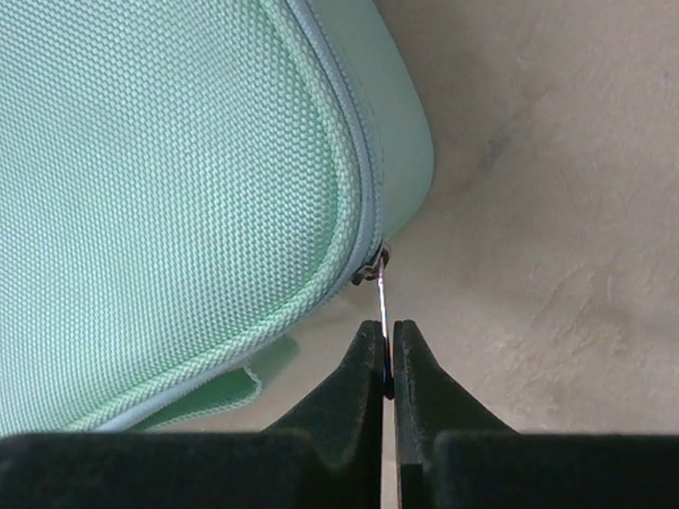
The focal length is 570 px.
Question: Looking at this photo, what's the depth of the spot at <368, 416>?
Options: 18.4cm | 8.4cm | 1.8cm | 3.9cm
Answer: 8.4cm

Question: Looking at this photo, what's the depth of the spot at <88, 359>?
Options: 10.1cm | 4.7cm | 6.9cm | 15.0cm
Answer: 15.0cm

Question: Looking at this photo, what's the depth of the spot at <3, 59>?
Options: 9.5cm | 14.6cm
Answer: 14.6cm

